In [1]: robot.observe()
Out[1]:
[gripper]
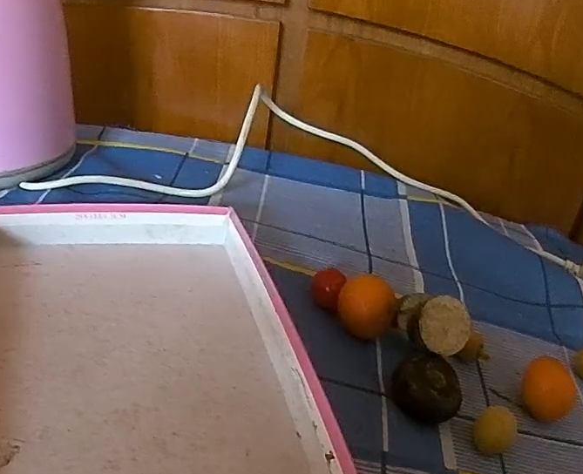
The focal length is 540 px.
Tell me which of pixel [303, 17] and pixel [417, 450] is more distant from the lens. Pixel [303, 17], I'd say.
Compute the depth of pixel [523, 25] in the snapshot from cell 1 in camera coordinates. I'd estimate 511 millimeters.
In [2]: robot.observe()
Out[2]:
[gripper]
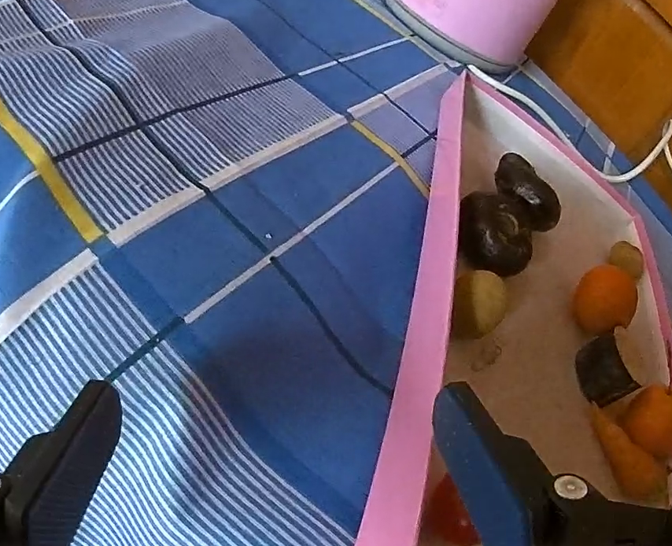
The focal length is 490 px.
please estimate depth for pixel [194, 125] Estimated at 197 millimeters.
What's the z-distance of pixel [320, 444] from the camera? Its depth is about 153 millimeters.
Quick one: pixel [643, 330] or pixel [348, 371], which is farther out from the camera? pixel [643, 330]
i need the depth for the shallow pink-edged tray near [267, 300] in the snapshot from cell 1 I'd say 303 millimeters.
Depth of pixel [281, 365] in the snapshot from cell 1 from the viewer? It's roughly 276 millimeters from the lens.
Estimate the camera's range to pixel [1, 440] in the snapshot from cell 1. About 198 millimeters from the camera.
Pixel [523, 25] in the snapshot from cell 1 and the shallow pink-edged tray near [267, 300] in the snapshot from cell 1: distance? I get 436 millimeters.
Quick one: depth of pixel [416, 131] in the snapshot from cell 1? 576 millimeters.
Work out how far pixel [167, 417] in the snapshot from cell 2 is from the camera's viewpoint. Roughly 133 millimeters from the viewpoint.
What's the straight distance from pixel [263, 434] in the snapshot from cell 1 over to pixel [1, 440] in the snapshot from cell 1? Around 123 millimeters, point to point.
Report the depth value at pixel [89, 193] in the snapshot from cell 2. It's about 156 millimeters away.
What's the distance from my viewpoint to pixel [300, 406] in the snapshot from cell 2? Roughly 156 millimeters from the viewpoint.
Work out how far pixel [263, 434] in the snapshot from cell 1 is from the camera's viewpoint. Roughly 241 millimeters from the viewpoint.
